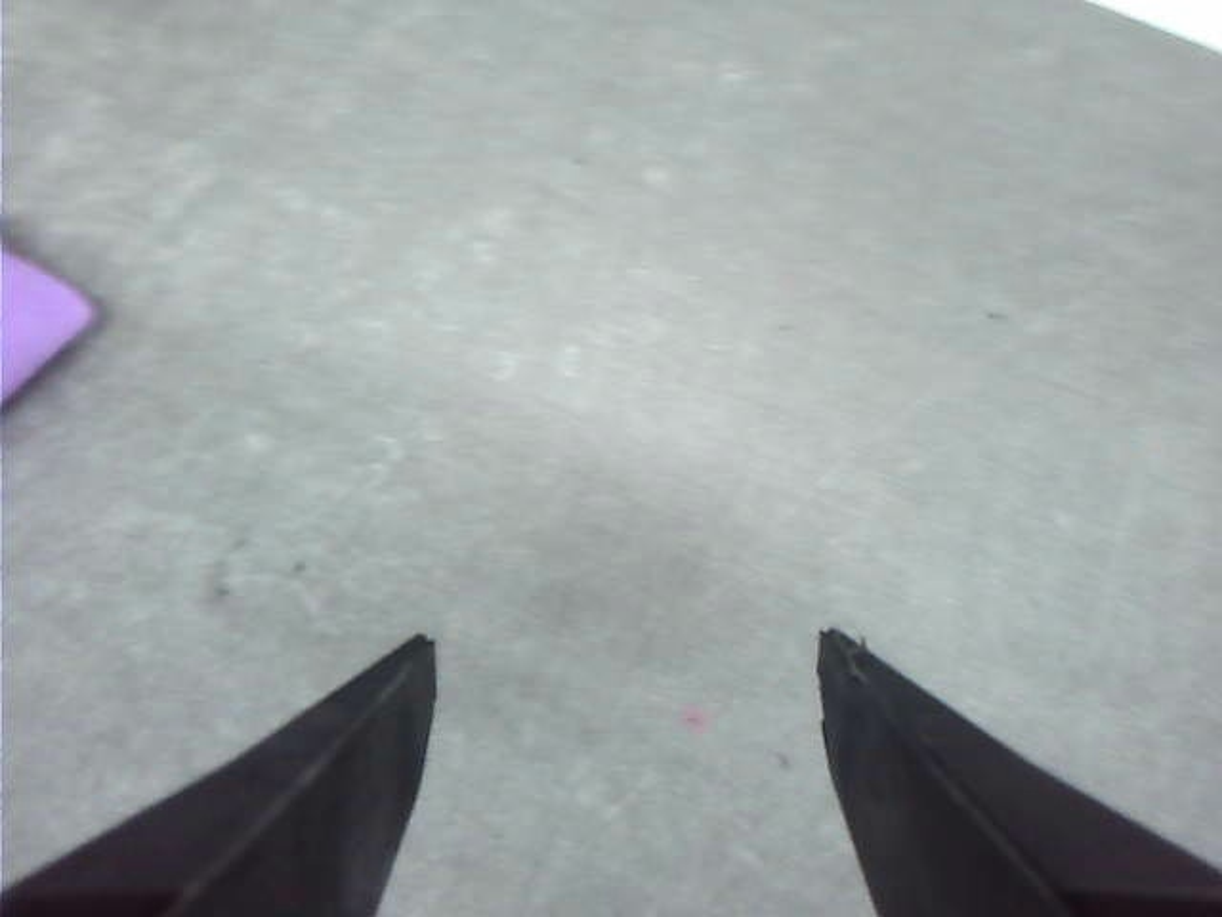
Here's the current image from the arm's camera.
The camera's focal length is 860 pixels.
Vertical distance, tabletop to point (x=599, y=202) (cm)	0.0
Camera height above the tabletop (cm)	32.8
